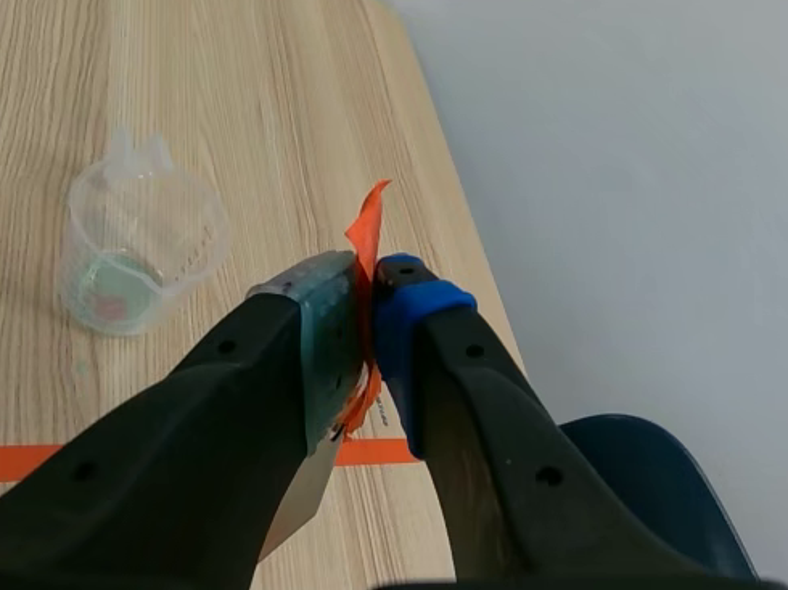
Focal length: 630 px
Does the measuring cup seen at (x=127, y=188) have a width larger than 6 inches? No.
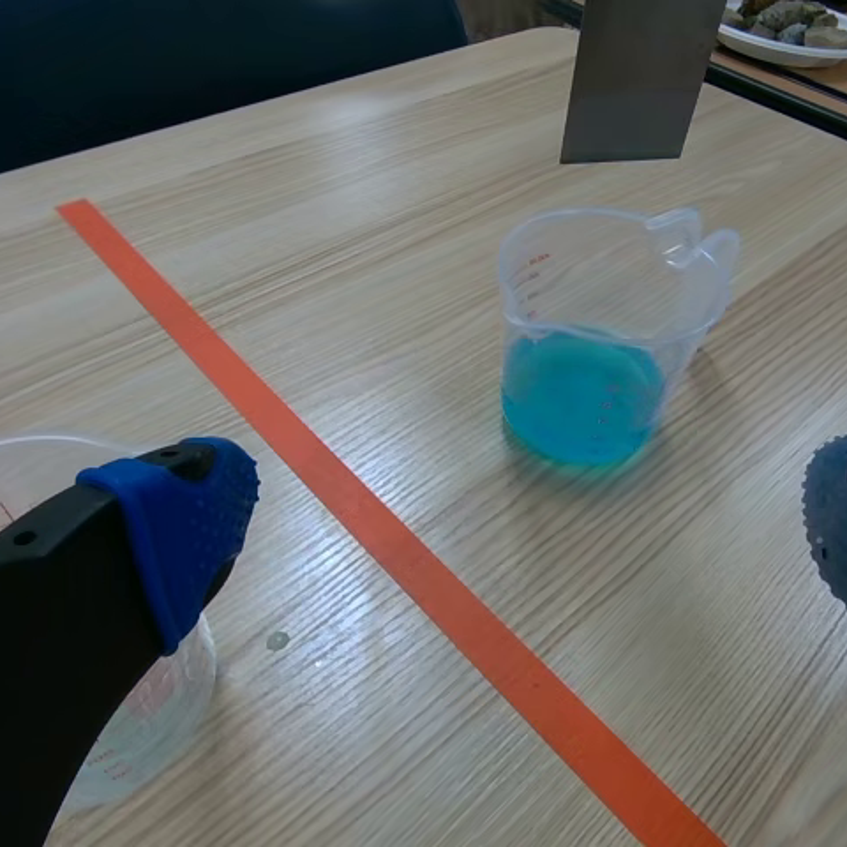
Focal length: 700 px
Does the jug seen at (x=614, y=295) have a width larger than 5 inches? No.
